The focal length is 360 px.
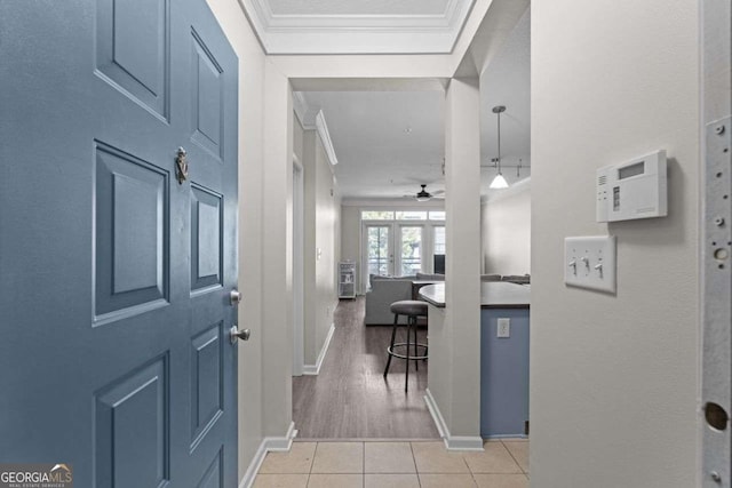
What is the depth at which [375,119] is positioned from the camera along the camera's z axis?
3.79m

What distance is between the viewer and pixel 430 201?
9.86m

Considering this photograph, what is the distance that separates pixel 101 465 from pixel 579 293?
1059 millimetres

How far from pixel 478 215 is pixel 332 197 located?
3.64 metres

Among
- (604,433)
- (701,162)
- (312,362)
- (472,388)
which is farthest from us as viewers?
(312,362)

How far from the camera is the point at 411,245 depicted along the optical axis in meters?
10.1

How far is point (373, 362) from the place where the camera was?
389 centimetres

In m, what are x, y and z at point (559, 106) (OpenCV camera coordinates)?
(0.52, -0.37, 0.96)

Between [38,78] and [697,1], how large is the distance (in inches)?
39.7

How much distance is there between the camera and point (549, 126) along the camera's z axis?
1014 mm

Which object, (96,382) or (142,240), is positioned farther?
(142,240)

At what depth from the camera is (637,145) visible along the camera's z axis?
69cm

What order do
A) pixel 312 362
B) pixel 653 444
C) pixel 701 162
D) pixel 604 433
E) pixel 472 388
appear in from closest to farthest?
pixel 701 162
pixel 653 444
pixel 604 433
pixel 472 388
pixel 312 362

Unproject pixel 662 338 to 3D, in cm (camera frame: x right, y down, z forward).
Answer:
(53, 17, 63)

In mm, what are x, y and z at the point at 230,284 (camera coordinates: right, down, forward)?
(-481, 142, 1262)

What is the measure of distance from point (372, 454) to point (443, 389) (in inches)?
24.5

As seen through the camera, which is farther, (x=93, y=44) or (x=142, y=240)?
(x=142, y=240)

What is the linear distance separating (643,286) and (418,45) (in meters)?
1.97

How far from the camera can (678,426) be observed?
60 centimetres

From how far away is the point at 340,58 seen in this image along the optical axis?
2166 mm

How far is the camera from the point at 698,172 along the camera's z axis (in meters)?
0.57

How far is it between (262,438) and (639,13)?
2415 mm

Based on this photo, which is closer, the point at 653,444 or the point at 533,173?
the point at 653,444
